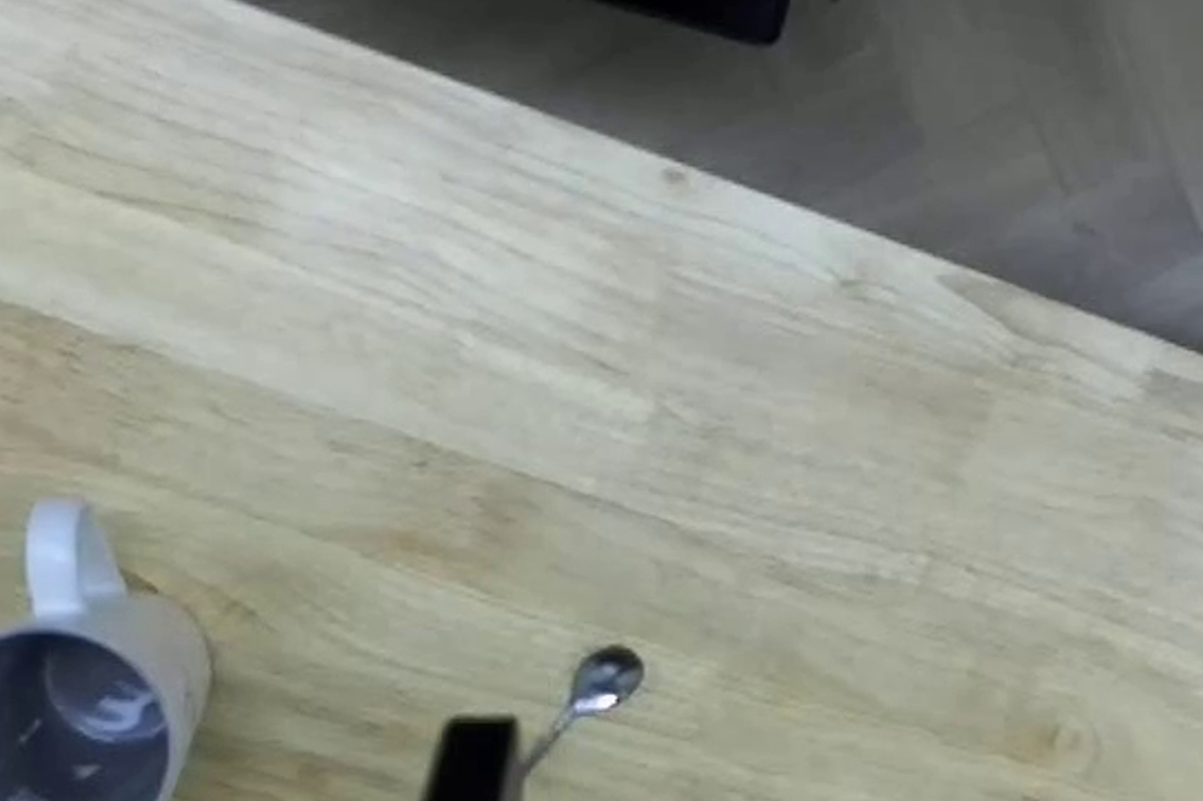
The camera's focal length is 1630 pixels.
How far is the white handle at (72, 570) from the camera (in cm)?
54.8
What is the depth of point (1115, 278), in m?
1.512
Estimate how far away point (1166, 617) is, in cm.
70.2
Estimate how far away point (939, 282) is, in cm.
66.6
